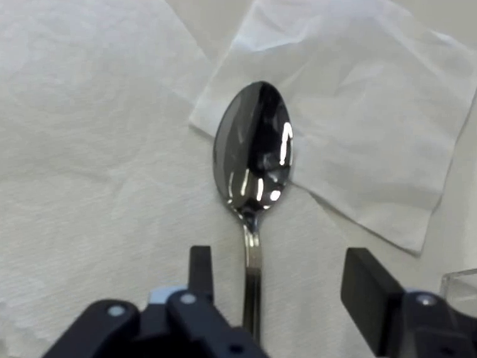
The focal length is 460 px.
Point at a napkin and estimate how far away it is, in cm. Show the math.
Location: (376, 77)
Edges: (237, 34), (451, 156)
Span in the image = sqrt((451 - 237)**2 + (156 - 34)**2) = 246 px
True span ~ 12.3 cm
Distance = focal length * true span / span in the image = 460 * 12.3 / 246 = 23.0 cm
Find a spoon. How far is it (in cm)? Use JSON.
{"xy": [253, 153], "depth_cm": 19.4}
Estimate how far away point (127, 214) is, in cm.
18.7
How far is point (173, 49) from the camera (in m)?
0.207
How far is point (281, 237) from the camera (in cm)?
20.1
